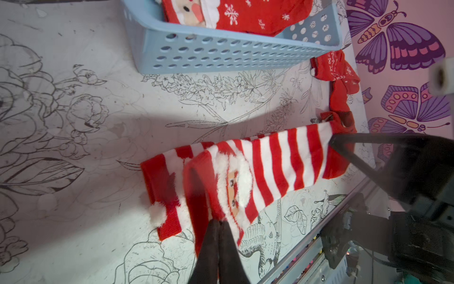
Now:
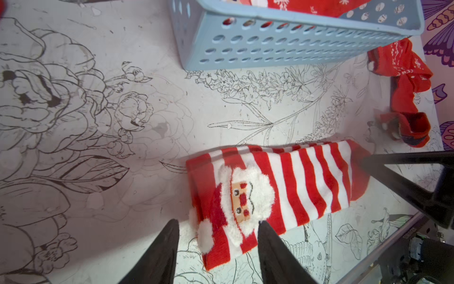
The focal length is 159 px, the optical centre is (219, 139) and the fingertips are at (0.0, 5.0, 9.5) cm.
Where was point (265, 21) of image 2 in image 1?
[204, 36]
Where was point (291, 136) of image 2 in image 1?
[245, 133]
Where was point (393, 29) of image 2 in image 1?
[315, 45]
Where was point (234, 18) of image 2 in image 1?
[176, 34]
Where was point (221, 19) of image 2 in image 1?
[164, 34]
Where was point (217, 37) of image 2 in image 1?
[164, 47]
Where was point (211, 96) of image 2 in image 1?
[168, 98]
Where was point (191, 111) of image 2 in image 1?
[148, 112]
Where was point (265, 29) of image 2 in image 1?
[207, 42]
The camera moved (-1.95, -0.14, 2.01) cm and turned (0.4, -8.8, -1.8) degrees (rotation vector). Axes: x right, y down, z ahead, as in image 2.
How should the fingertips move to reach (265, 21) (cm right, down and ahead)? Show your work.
Match in image 1: (204, 36)
Lens distortion: small
Without the rotation = (204, 36) rotated by (-0.4, 8.8, 1.8) degrees = (232, 38)
Shift in x = 232 - 265 = -33 px
Pixels from centre = 232 - 219 = 13 px
Depth = (focal length * move right - pixels from centre * move ahead) / shift = (159 * (-1.95) - 13 * 2.01) / (-33) = (-310.05 - 26.13) / (-33) = -336.18 / (-33) = 10.2 cm
Right of the camera: about 3.0 cm
Down from the camera: about -7.1 cm
Offset = (right, down, depth) - fingertips = (3.0, -7.1, 10.2) - (0.0, 5.0, 9.5) = (3.0, -12.1, 0.7) cm
If I closed now, would that point be between the fingertips? no
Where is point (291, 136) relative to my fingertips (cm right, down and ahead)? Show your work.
Match in image 1: (245, 133)
Lens distortion: small
Without the rotation = (245, 133) rotated by (-0.4, 8.8, 1.8) degrees = (271, 135)
Shift in x = 271 - 291 = -20 px
Pixels from centre = 271 - 219 = 52 px
Depth = (focal length * move right - pixels from centre * move ahead) / shift = (159 * (-1.95) - 52 * 2.01) / (-20) = (-310.05 - 104.52) / (-20) = -414.57 / (-20) = 20.7 cm
Right of the camera = (x - centre x) * depth / focal length = (291 - 219) * 20.7 / 159 = 9.4 cm
Down from the camera = (y - centre y) * depth / focal length = (136 - 139) * 20.7 / 159 = -0.4 cm
Offset = (right, down, depth) - fingertips = (9.4, -0.4, 20.7) - (0.0, 5.0, 9.5) = (9.4, -5.4, 11.2) cm
If I closed now, would that point be between the fingertips? no
